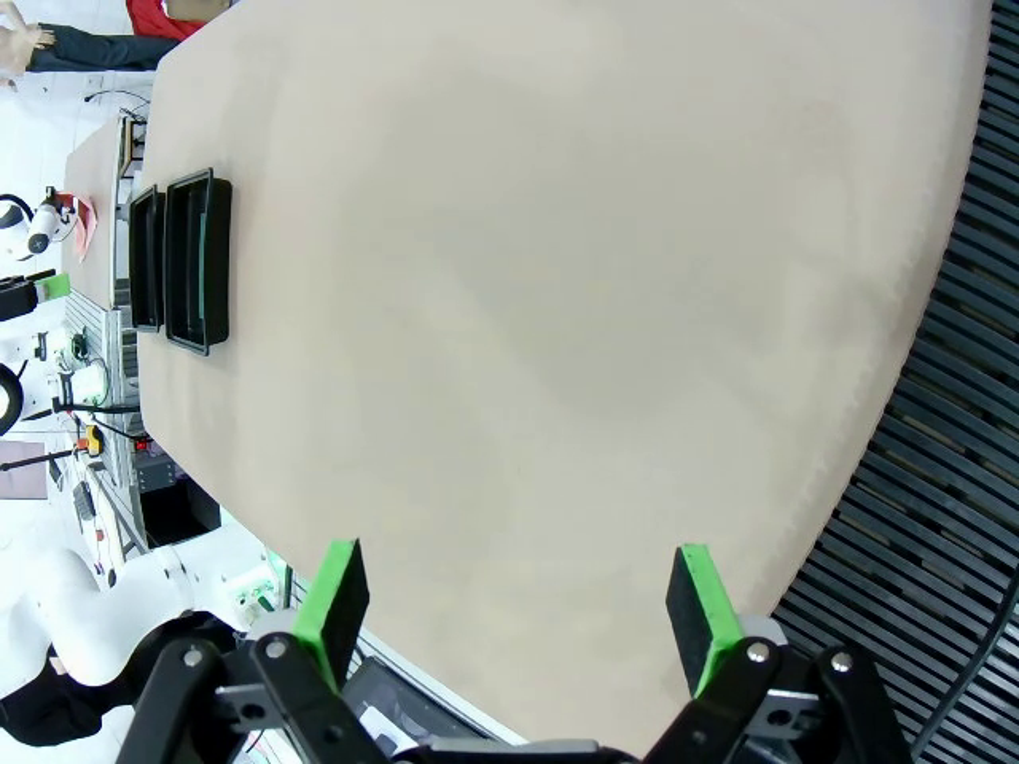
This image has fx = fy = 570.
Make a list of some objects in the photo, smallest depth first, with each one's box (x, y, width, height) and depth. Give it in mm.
- black plastic tray: [164, 169, 68, 186]; 543 mm
- black plastic tray: [129, 186, 35, 145]; 647 mm

